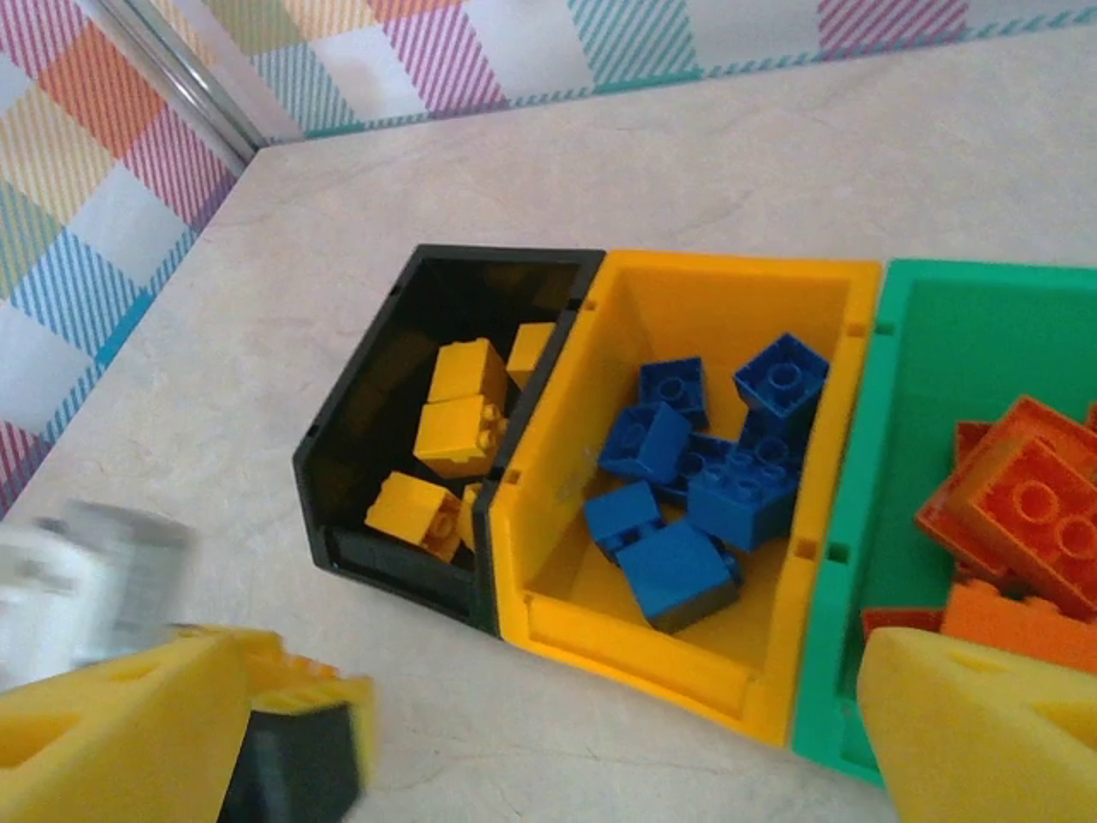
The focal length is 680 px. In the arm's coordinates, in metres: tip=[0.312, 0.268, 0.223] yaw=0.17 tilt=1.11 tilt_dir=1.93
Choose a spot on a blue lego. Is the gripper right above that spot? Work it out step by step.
Blue lego: pixel (645, 444)
Spot straight below the gripper: (752, 808)
Offset right in the picture: about -0.014 m
Offset up in the picture: about 0.133 m
Picture right, in the arm's axes = (cos(yaw), sin(yaw)) = (cos(0.17), sin(0.17)) = (0.986, 0.169)
Picture up, in the arm's axes = (-sin(yaw), cos(yaw)) = (-0.169, 0.986)
Move = offset right * picture right + offset up * picture up = -0.014 * (0.986, 0.169) + 0.133 * (-0.169, 0.986) = (-0.036, 0.129) m
Target = tip + move = (0.312, 0.268) + (-0.036, 0.129) = (0.276, 0.397) m
Distance to move = sqrt((-0.036)^2 + 0.129^2) = 0.134 m
Lined up (within 0.02 m)? 0.134 >= 0.02, so no
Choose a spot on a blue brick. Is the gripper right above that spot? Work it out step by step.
Blue brick: pixel (679, 575)
Spot straight below the gripper: (752, 808)
Offset right in the picture: about -0.009 m
Offset up in the picture: about 0.080 m
Picture right, in the arm's axes = (cos(yaw), sin(yaw)) = (cos(0.17), sin(0.17)) = (0.986, 0.169)
Picture up, in the arm's axes = (-sin(yaw), cos(yaw)) = (-0.169, 0.986)
Move = offset right * picture right + offset up * picture up = -0.009 * (0.986, 0.169) + 0.080 * (-0.169, 0.986) = (-0.022, 0.077) m
Target = tip + move = (0.312, 0.268) + (-0.022, 0.077) = (0.290, 0.345) m
Distance to move = sqrt((-0.022)^2 + 0.077^2) = 0.080 m
Lined up (within 0.02 m)? 0.080 >= 0.02, so no
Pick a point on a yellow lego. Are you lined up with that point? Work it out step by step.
Yellow lego: pixel (413, 510)
Spot straight below the gripper: (752, 808)
Offset right in the picture: about -0.138 m
Offset up in the picture: about 0.135 m
Picture right, in the arm's axes = (cos(yaw), sin(yaw)) = (cos(0.17), sin(0.17)) = (0.986, 0.169)
Picture up, in the arm's axes = (-sin(yaw), cos(yaw)) = (-0.169, 0.986)
Move = offset right * picture right + offset up * picture up = -0.138 * (0.986, 0.169) + 0.135 * (-0.169, 0.986) = (-0.159, 0.110) m
Target = tip + move = (0.312, 0.268) + (-0.159, 0.110) = (0.153, 0.378) m
Distance to move = sqrt((-0.159)^2 + 0.110^2) = 0.193 m
Lined up (within 0.02 m)? 0.193 >= 0.02, so no
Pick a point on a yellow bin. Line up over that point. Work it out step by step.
Yellow bin: pixel (657, 307)
Spot straight below the gripper: (752, 808)
Offset right in the picture: about 0.001 m
Offset up in the picture: about 0.203 m
Picture right, in the arm's axes = (cos(yaw), sin(yaw)) = (cos(0.17), sin(0.17)) = (0.986, 0.169)
Picture up, in the arm's axes = (-sin(yaw), cos(yaw)) = (-0.169, 0.986)
Move = offset right * picture right + offset up * picture up = 0.001 * (0.986, 0.169) + 0.203 * (-0.169, 0.986) = (-0.033, 0.200) m
Target = tip + move = (0.312, 0.268) + (-0.033, 0.200) = (0.279, 0.468) m
Distance to move = sqrt((-0.033)^2 + 0.200^2) = 0.203 m
Lined up to begin with (within 0.02 m)? 0.203 >= 0.02, so no
